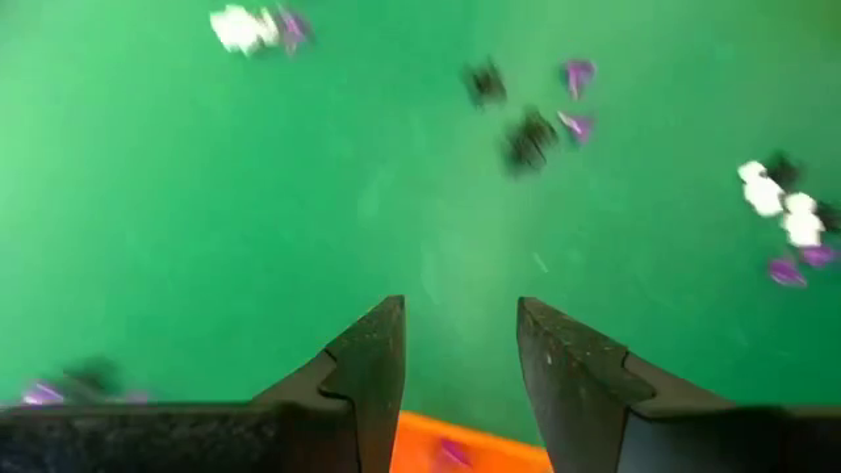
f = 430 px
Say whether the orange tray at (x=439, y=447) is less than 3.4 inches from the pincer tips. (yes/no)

No.

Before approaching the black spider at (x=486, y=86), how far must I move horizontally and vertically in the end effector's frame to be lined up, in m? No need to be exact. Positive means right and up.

(0.03, 0.06)

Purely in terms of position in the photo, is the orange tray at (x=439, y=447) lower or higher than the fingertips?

Lower.

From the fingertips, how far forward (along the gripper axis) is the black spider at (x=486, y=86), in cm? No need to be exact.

21

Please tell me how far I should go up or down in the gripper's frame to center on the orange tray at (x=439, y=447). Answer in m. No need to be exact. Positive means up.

-0.14

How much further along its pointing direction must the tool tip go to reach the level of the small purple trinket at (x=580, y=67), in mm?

225

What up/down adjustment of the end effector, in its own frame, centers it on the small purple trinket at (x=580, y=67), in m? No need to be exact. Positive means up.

0.07

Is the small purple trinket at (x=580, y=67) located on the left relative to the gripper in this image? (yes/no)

No.

